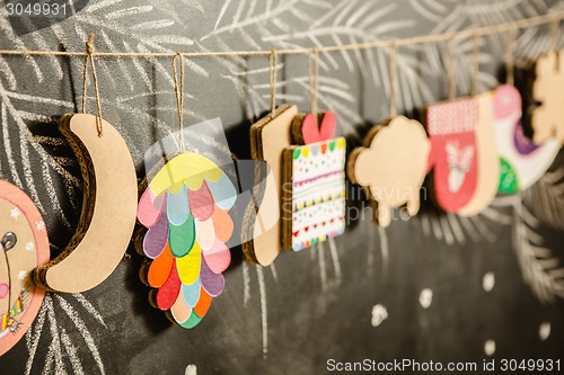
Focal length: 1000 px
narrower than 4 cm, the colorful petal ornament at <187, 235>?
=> No
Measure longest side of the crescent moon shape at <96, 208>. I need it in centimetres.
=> Around 10.4 cm
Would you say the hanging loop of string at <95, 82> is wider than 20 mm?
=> No
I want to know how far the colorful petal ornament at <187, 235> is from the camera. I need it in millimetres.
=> Around 660 mm
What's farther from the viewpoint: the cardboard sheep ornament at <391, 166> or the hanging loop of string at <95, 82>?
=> The cardboard sheep ornament
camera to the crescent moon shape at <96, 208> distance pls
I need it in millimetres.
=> Around 615 mm
